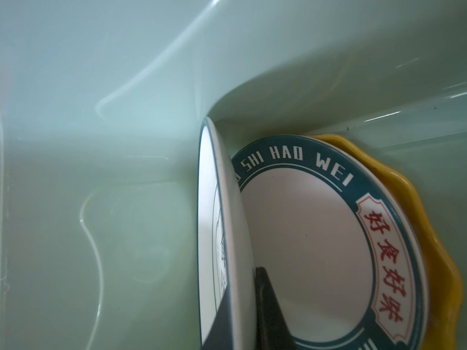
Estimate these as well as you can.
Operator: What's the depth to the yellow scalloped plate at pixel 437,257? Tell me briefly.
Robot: Roughly 10.8 centimeters.
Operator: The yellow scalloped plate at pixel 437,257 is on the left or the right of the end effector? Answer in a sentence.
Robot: That's right.
